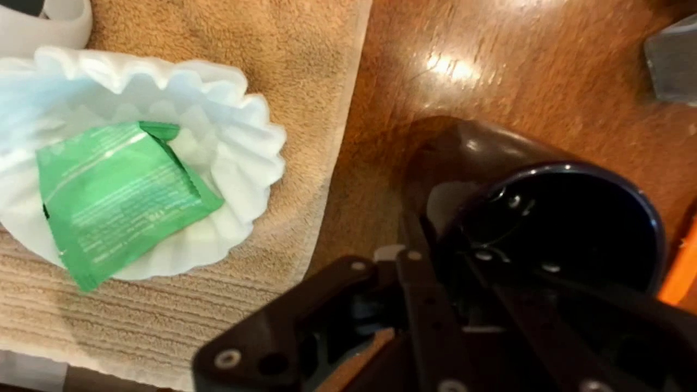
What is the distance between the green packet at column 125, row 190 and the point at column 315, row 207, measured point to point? approximately 11.0 cm
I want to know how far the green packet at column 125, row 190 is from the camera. approximately 22.2 cm
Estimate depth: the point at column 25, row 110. approximately 20.4 cm
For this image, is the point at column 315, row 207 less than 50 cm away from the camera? yes
